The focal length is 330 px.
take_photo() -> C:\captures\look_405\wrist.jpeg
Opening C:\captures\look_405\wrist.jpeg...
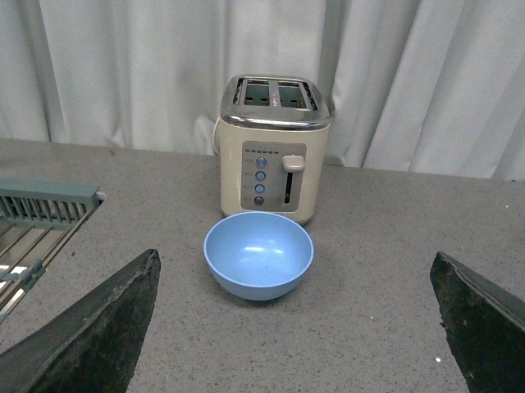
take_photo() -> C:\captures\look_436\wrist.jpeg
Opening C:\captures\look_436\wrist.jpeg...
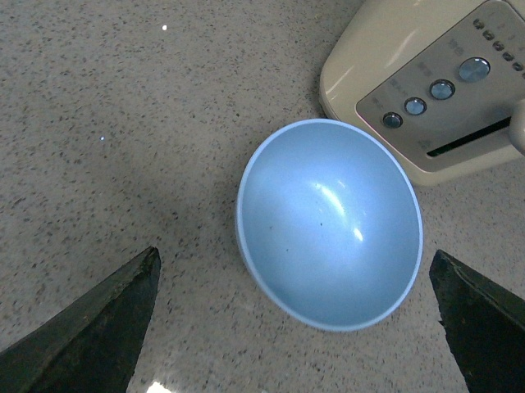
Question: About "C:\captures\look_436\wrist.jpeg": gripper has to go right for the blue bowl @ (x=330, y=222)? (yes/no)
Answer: Yes

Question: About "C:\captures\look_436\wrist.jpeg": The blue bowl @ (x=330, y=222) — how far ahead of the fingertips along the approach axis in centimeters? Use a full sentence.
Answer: For the fingertips to be even with the blue bowl @ (x=330, y=222), the arm must advance 14.0cm.

